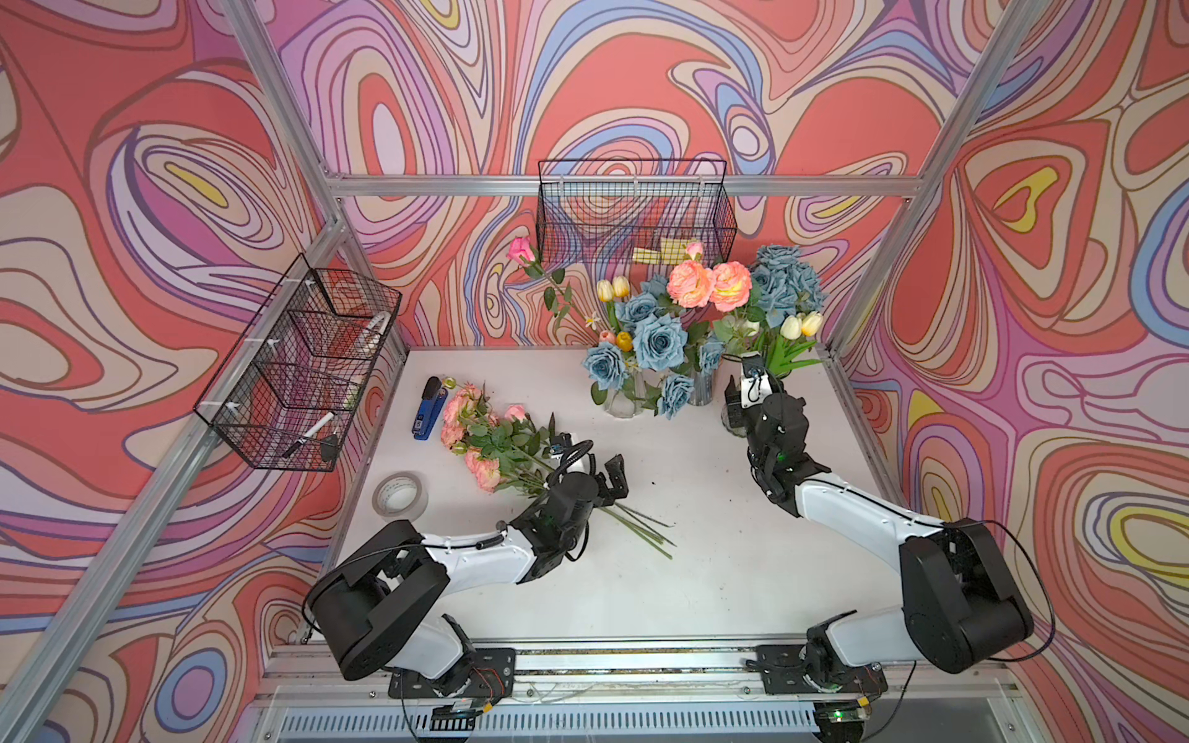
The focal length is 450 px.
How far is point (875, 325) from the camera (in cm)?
110.4
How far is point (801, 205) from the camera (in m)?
0.979
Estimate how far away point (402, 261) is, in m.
1.059
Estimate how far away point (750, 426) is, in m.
0.747
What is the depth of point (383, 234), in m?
1.000
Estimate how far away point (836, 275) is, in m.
1.108
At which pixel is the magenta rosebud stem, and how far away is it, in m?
(521, 248), 0.834 m
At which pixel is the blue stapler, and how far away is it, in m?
(434, 395), 1.082 m
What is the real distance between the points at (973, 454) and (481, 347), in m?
1.118
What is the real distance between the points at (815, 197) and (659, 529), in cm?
76.7
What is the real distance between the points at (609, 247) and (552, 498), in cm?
64.1
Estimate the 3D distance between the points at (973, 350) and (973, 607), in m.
0.547
